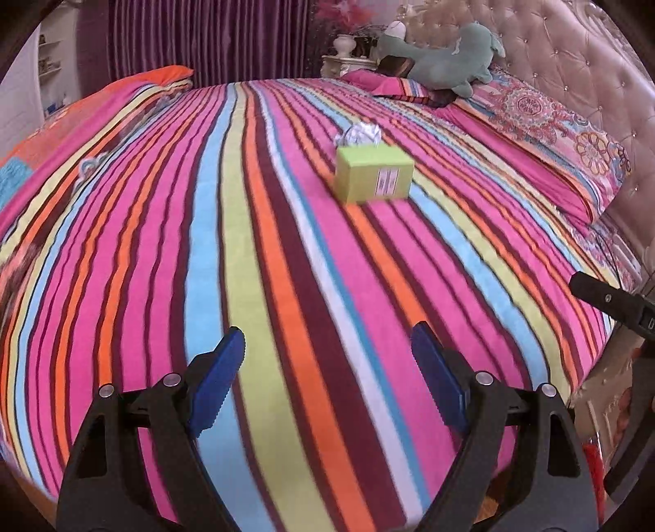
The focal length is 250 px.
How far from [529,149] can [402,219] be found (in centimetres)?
57.8

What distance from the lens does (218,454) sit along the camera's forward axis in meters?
0.118

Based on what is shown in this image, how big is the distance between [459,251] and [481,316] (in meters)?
0.086

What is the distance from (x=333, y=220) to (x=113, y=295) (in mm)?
249

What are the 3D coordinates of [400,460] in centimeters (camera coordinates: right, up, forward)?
(4.9, -13.0, 12.6)

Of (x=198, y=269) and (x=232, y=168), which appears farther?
(x=232, y=168)

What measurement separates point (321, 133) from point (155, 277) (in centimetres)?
40.7

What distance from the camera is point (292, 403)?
5.83 inches

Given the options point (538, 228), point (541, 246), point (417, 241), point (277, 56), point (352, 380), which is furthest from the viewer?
point (277, 56)

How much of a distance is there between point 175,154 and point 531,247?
24.30 inches

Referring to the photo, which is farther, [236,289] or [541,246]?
[541,246]

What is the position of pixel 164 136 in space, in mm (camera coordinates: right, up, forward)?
(-386, 308, 445)

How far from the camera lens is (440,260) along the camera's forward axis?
246 millimetres

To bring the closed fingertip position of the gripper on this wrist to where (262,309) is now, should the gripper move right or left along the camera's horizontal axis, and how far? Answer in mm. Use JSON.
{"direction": "left", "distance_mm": 51}

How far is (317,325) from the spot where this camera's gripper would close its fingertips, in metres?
0.060

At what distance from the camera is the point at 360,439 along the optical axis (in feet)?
0.442

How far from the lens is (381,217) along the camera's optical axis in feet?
0.928

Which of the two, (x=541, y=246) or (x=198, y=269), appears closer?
(x=198, y=269)

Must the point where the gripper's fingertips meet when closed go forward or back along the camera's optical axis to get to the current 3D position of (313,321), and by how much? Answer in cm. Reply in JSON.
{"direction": "forward", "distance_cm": 6.0}

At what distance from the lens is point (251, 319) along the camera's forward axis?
0.611 ft

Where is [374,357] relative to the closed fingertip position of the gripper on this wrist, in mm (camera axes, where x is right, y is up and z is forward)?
(35, -33, 43)

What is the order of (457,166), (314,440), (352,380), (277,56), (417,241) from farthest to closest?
(277,56)
(457,166)
(417,241)
(352,380)
(314,440)

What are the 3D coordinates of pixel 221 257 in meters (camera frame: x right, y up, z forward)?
(-0.100, 0.008, 0.224)

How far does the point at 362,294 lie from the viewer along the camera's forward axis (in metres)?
0.211

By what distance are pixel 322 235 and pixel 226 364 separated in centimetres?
18.4

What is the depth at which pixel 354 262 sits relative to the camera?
0.771 feet

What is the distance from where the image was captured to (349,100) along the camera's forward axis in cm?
74.3
